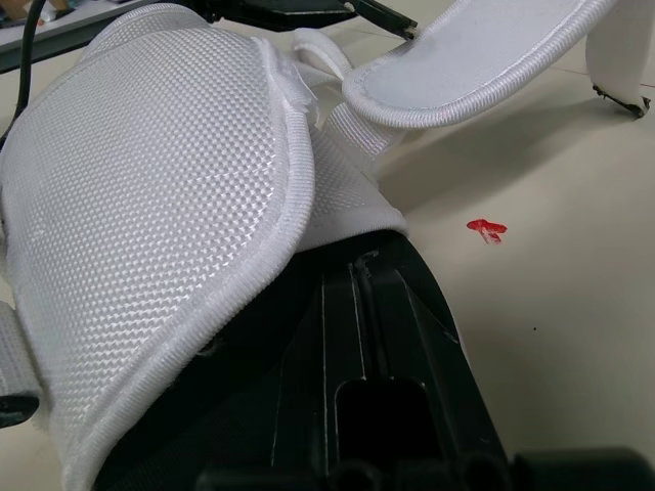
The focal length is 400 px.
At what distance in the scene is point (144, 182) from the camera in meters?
0.081

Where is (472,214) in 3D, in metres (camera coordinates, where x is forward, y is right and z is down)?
(0.145, 0.051, -0.012)

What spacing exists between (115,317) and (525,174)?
0.146m

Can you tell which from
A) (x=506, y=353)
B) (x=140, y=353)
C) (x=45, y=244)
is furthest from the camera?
(x=506, y=353)

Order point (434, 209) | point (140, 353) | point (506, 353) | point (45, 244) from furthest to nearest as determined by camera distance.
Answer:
1. point (434, 209)
2. point (506, 353)
3. point (45, 244)
4. point (140, 353)

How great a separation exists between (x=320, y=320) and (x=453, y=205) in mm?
98

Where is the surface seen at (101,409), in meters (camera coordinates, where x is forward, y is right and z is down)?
(0.067, -0.039, 0.028)

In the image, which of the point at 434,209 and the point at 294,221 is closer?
the point at 294,221

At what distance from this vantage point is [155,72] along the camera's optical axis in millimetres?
92

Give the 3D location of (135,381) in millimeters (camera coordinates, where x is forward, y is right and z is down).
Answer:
(67, -33, 23)

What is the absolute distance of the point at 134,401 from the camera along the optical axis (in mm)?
67

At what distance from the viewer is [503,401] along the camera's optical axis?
9.9 cm

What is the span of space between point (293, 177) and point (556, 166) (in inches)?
4.90

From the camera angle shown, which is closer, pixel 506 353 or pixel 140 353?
pixel 140 353

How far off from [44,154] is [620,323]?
0.498ft

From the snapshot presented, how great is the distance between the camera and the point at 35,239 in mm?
87

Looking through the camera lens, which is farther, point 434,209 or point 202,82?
point 434,209

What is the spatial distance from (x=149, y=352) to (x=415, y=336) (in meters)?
0.043

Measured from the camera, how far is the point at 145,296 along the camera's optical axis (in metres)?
0.070

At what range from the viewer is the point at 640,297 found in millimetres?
109

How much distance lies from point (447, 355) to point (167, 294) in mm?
47

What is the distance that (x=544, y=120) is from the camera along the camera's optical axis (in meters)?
0.174

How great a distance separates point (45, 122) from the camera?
0.100m
